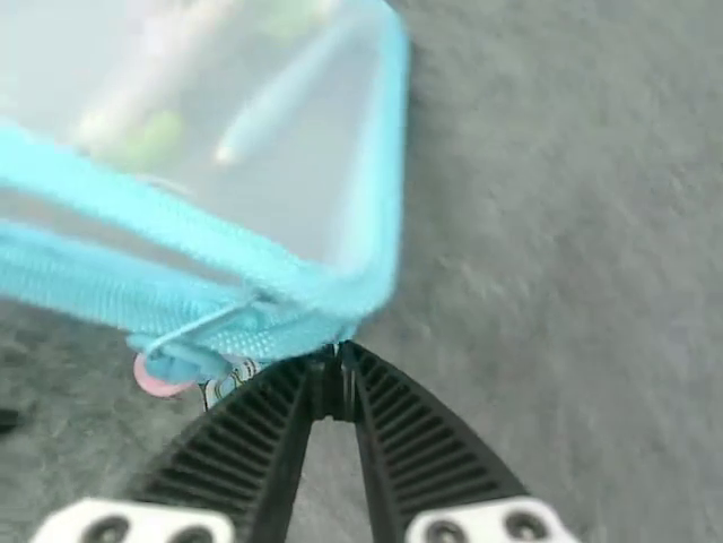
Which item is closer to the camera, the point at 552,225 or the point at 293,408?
the point at 293,408

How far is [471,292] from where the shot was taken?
0.263m

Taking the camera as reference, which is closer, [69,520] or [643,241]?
[69,520]

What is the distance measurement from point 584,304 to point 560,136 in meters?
0.091

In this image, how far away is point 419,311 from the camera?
25.7 centimetres

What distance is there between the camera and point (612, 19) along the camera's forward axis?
0.286 m

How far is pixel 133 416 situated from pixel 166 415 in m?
0.014

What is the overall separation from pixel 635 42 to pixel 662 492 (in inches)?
9.69

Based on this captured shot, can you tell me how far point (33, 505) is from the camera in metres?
0.221

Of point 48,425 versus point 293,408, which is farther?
point 48,425

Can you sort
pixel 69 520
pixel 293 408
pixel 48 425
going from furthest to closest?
1. pixel 48 425
2. pixel 293 408
3. pixel 69 520

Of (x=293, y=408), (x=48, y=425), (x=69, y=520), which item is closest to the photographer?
(x=69, y=520)

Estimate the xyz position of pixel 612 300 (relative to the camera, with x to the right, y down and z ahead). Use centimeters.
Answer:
(13.7, 1.8, 27.6)

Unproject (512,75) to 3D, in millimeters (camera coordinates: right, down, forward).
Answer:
(83, -102, 274)

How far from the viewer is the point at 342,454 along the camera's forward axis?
246 millimetres

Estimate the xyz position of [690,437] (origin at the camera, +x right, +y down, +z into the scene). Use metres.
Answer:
(0.182, 0.093, 0.278)

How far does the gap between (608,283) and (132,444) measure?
0.818 ft

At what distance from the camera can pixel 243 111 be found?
0.232 metres

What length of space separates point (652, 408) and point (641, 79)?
7.10 inches

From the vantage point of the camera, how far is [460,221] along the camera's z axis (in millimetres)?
264

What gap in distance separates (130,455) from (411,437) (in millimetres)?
180

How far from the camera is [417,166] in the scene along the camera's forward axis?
26.2 centimetres

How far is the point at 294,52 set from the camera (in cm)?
23.7
